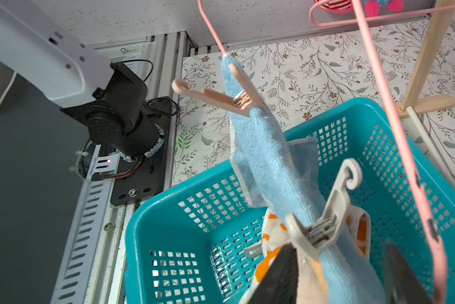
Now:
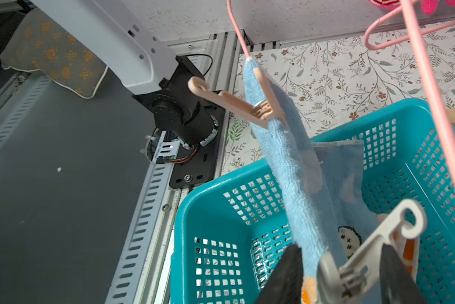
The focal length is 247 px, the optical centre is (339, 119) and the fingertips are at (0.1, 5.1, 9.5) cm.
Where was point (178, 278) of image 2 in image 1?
[134, 293]
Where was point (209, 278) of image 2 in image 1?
[169, 289]
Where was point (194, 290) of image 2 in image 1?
[153, 302]
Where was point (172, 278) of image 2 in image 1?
[126, 295]
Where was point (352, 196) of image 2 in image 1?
[310, 189]
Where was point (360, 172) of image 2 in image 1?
[316, 168]
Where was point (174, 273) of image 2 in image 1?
[129, 289]
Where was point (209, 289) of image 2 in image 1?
[170, 299]
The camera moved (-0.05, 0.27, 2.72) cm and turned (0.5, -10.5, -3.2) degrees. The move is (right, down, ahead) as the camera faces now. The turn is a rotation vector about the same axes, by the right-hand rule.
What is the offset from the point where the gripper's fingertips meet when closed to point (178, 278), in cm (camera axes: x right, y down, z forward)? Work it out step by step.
Same point in image 1: (134, 293)
Lens distortion: small, but non-square pixels can throw off triangulation
Depth ~ 24.9 cm
Right of the camera ~ -16.3 cm
Down from the camera ~ 15.0 cm
From the fingertips = (right, down, depth) - fingertips = (-16.3, 15.0, 24.9) - (0.1, 5.1, 9.5) = (-16.4, 9.9, 15.4) cm
Between the fingers? no
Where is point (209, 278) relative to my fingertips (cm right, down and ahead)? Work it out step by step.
Same point in image 1: (169, 289)
Lens distortion: small
Without the rotation = (169, 289) rotated by (-0.5, 10.5, 3.2) degrees = (220, 267)
Shift in x = 220 - 209 = 11 px
Pixels from centre = 220 - 339 = -119 px
Depth = (focal length * move right - pixels from centre * move ahead) / shift = (247 * (-0.05) - (-119) * 2.72) / 11 = (-12.35 - (-323.68)) / 11 = 311.33 / 11 = 28.3 cm
Right of the camera ~ -14.9 cm
Down from the camera ~ 17.0 cm
From the fingertips = (right, down, depth) - fingertips = (-14.9, 17.0, 28.3) - (0.1, 5.1, 9.5) = (-15.0, 11.9, 18.8) cm
Between the fingers? no
